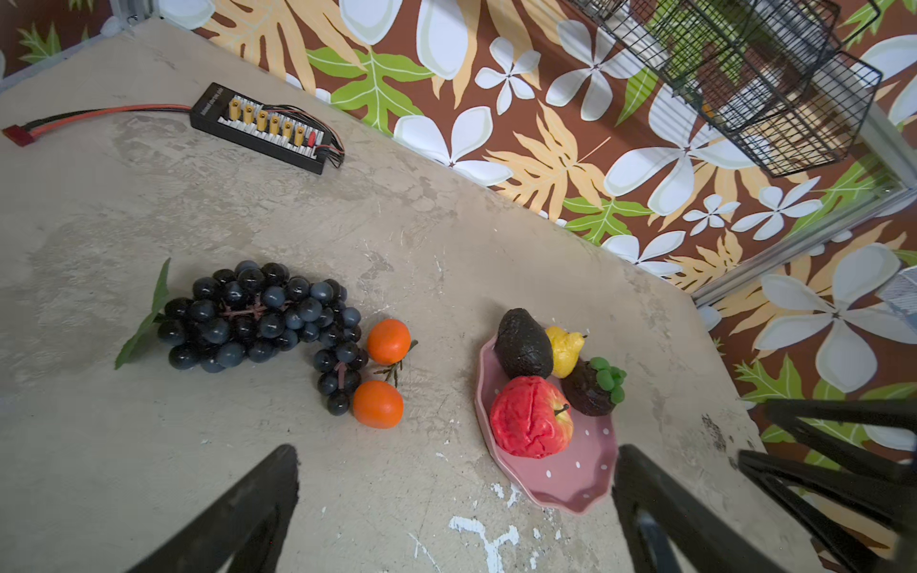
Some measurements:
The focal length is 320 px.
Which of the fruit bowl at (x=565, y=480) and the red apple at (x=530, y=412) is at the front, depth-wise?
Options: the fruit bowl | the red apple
the red apple
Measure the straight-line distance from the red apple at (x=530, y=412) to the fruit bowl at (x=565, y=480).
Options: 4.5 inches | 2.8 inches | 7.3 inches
4.5 inches
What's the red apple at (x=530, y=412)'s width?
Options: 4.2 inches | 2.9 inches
2.9 inches
